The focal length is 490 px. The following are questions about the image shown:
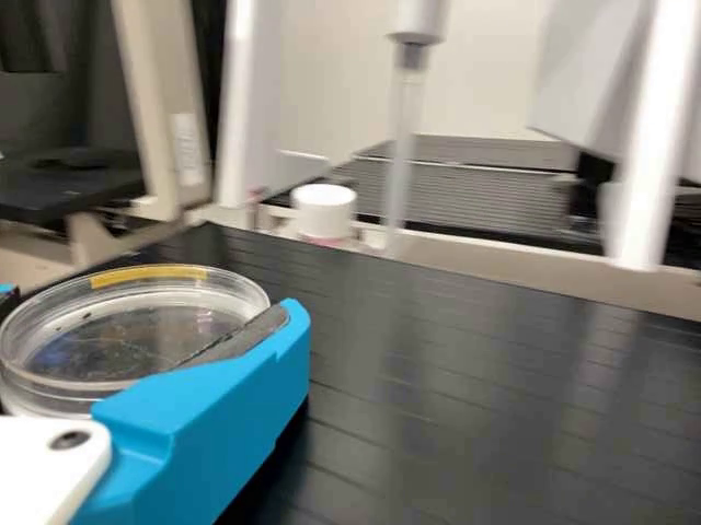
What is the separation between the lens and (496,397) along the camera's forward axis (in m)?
0.185

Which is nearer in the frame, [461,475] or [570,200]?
[461,475]

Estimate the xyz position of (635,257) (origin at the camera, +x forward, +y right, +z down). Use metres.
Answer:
(0.268, 0.154, -0.002)

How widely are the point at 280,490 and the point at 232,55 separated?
1.090 ft

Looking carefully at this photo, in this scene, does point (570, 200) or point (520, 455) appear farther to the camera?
point (570, 200)

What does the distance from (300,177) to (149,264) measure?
0.668 feet

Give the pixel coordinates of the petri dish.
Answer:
(131, 327)

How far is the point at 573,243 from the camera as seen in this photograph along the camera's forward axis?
34.5cm

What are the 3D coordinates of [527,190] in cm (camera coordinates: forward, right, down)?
(48.7, 17.4, -7.0)

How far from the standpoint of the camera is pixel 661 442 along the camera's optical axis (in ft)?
0.538

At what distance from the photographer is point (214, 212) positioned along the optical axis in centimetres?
44.1

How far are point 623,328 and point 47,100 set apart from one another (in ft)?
3.684

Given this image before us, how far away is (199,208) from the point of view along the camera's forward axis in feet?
1.417

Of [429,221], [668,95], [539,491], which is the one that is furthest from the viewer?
[429,221]

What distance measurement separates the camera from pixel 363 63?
3.302 ft

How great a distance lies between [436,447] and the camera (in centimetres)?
16.1

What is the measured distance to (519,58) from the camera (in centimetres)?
87.2

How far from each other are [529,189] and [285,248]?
28.0 cm
